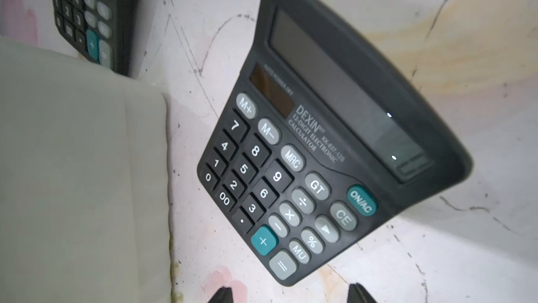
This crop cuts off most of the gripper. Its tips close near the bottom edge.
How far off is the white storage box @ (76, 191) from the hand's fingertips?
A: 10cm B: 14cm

B

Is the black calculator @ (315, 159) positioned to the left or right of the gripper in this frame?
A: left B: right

B

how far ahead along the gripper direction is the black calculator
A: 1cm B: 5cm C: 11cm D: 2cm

B

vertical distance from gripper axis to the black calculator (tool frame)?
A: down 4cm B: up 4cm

B

